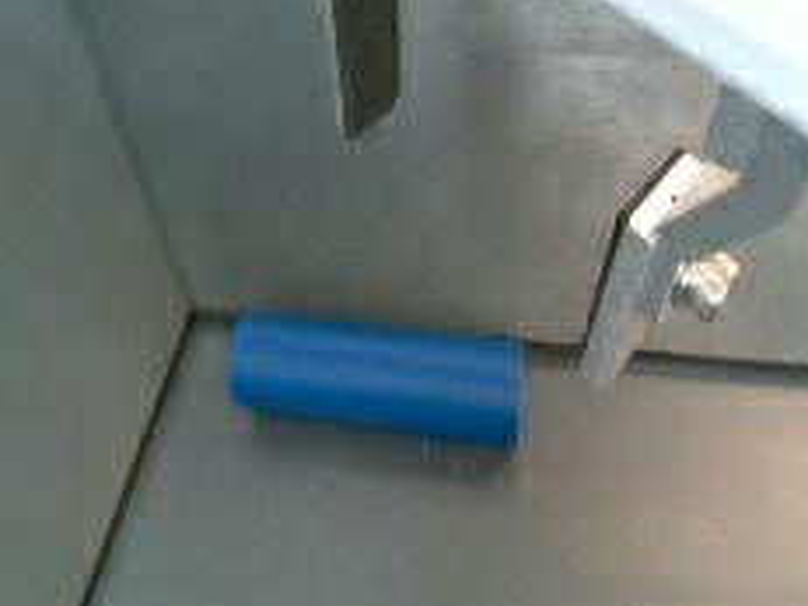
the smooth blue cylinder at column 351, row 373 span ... 146 mm.
